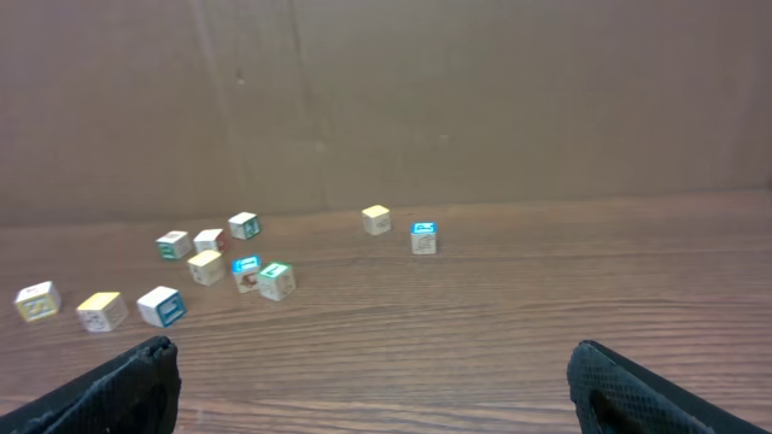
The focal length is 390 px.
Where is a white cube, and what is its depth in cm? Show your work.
Position in the image: (162, 306)
Endpoints: (153, 290), (170, 325)
Size in pixels = √((170 - 153)² + (325 - 290)²) = 39 px
Physical size ≈ 4.2 cm
Distance from the camera = focal length · physical size / size in pixels = 390 · 4.2 / 39 = 42.0 cm
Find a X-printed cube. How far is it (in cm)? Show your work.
Position in the image: (39, 300)
Endpoints: (33, 285), (43, 316)
Size in pixels = √((43 - 33)² + (316 - 285)²) = 33 px
Physical size ≈ 3.8 cm
Distance from the camera = focal length · physical size / size in pixels = 390 · 3.8 / 33 = 44.9 cm
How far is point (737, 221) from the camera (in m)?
0.485
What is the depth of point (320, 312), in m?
0.413
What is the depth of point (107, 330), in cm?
41.9
